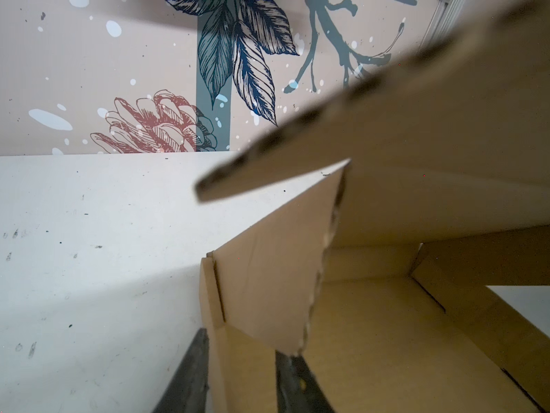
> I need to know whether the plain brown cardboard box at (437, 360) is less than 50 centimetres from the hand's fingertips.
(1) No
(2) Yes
(2) Yes
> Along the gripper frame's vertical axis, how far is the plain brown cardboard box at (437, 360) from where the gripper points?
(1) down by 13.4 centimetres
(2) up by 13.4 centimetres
(1) down by 13.4 centimetres
